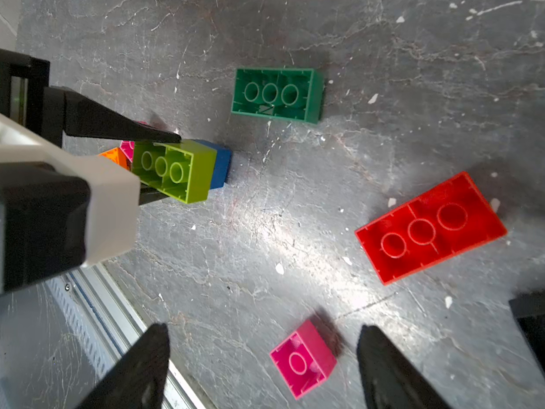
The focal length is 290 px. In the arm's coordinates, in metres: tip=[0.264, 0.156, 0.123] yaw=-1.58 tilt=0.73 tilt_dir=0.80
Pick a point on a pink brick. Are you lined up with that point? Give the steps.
Pink brick: pixel (304, 359)
Going straight down, the gripper lands at: (367, 254)
Offset right in the image ~ -0.037 m
Offset up in the image ~ -0.068 m
Image right, in the arm's axes = (cos(yaw), sin(yaw)) = (cos(-1.58), sin(-1.58)) = (-0.009, -1.000)
Image up, in the arm's axes = (-sin(yaw), cos(yaw)) = (1.000, -0.009)
Move = offset right * image right + offset up * image up = -0.037 * (-0.009, -1.000) + (-0.068) * (1.000, -0.009) = (-0.068, 0.038) m
Target = tip + move = (0.264, 0.156) + (-0.068, 0.038) = (0.196, 0.194) m
Length of the move = sqrt((-0.068)**2 + 0.038**2) = 0.078 m
Lined up (within 0.02 m)? 0.078 >= 0.02, so no
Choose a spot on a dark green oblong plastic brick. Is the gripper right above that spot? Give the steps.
Dark green oblong plastic brick: pixel (275, 94)
Going straight down, the gripper lands at: (367, 254)
Offset right in the image ~ -0.062 m
Offset up in the image ~ 0.104 m
Image right, in the arm's axes = (cos(yaw), sin(yaw)) = (cos(-1.58), sin(-1.58)) = (-0.009, -1.000)
Image up, in the arm's axes = (-sin(yaw), cos(yaw)) = (1.000, -0.009)
Move = offset right * image right + offset up * image up = -0.062 * (-0.009, -1.000) + 0.104 * (1.000, -0.009) = (0.105, 0.061) m
Target = tip + move = (0.264, 0.156) + (0.105, 0.061) = (0.369, 0.217) m
Length of the move = sqrt(0.105**2 + 0.061**2) = 0.121 m
Lined up (within 0.02 m)? 0.121 >= 0.02, so no
